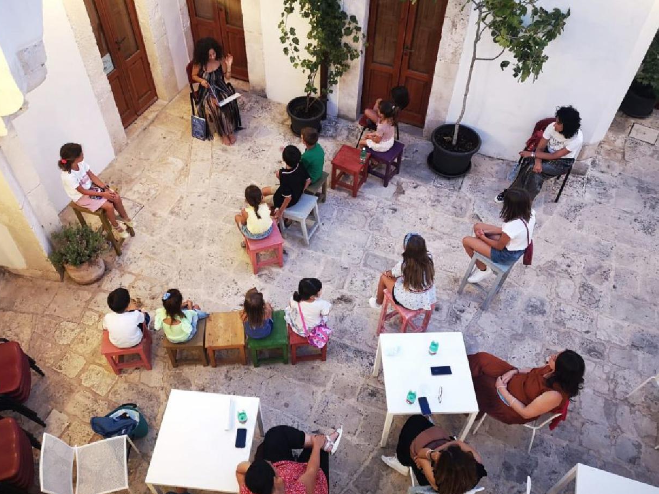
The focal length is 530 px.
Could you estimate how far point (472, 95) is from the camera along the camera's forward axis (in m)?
6.97

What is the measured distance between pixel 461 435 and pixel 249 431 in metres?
1.85

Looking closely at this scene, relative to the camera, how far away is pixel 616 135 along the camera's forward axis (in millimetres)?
7922

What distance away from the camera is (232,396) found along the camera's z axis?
4.30m

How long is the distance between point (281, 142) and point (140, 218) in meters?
2.29

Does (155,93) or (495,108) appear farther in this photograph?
(155,93)

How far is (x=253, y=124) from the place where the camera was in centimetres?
794

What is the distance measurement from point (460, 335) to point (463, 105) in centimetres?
320

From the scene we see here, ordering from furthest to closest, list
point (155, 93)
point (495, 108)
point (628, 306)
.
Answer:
1. point (155, 93)
2. point (495, 108)
3. point (628, 306)

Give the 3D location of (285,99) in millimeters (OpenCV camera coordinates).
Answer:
(-691, -2300, 8256)

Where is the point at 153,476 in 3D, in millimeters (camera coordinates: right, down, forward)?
(-1298, 1694, 3893)

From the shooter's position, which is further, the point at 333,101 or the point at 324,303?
the point at 333,101

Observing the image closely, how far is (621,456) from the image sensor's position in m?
4.80

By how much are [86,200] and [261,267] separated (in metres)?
2.07

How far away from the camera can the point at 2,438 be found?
4067 mm

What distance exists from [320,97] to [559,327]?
4531mm

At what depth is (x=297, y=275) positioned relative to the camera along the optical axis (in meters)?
6.03

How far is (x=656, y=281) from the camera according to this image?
613 cm

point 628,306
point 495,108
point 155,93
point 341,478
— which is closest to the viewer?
point 341,478

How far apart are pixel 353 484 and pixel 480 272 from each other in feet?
8.70

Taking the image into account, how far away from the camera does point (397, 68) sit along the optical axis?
7414mm

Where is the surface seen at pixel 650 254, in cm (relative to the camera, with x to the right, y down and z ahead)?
(383, 9, 640)
